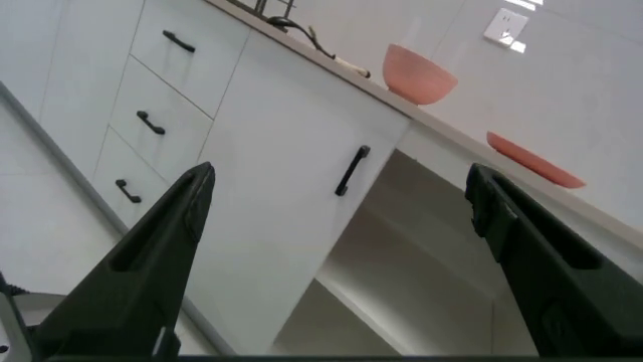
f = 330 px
the point at (50,130) or the point at (375,257) in front: The point at (375,257).
camera range to the point at (470,81): 39 in.
the point at (470,81) to the point at (40,159) dist: 58 in.
the point at (79,61) range from camera: 41 in.
camera distance difference the point at (31,219) vs the point at (210,124): 7 in.
direct distance the point at (79,61)–the point at (210,124): 25 in.
the point at (40,159) camera range: 45 in.
Euclidean distance the point at (375,257) to the point at (50,130): 49 in.
